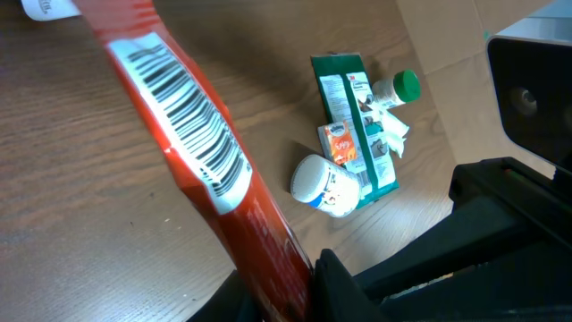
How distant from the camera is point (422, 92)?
813 mm

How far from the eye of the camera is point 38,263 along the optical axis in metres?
0.27

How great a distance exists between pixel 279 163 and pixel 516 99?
1.255 ft

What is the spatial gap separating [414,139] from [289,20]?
17.16 inches

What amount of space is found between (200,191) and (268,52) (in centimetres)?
47.0

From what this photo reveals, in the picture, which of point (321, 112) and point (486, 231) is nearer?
point (486, 231)

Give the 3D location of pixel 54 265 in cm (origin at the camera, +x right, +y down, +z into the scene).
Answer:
(-22.6, 10.0, 27.8)

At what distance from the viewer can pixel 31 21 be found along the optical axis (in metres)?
0.30

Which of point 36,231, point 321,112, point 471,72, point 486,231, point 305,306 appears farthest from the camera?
point 471,72

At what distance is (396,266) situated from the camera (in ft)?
0.33

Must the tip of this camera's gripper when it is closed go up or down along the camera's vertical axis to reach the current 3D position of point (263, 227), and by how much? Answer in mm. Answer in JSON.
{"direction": "up", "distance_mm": 18}

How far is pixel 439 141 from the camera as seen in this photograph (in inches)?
32.62

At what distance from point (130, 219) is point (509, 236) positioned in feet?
1.12

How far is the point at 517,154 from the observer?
0.77 meters

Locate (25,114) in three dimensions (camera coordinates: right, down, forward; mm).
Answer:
(-258, -46, 282)

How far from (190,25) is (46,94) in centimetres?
20.0

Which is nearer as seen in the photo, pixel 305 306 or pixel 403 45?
pixel 305 306

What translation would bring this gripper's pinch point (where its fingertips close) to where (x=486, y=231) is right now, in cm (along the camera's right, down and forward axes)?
(6.9, -1.0, 0.4)

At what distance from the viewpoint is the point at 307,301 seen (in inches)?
3.03

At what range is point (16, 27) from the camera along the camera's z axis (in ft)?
0.95

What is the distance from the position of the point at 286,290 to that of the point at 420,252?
5.5 centimetres

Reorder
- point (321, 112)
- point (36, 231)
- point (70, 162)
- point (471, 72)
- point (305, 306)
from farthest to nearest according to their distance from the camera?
point (471, 72)
point (321, 112)
point (70, 162)
point (36, 231)
point (305, 306)

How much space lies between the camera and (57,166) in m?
0.29

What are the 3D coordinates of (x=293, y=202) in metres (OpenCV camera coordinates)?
(0.009, 0.066, 0.471)

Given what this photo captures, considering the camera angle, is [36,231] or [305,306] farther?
[36,231]

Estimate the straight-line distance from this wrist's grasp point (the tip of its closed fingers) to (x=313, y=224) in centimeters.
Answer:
40.3

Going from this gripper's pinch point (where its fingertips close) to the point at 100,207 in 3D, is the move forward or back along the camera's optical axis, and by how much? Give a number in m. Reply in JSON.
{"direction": "forward", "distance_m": 0.213}
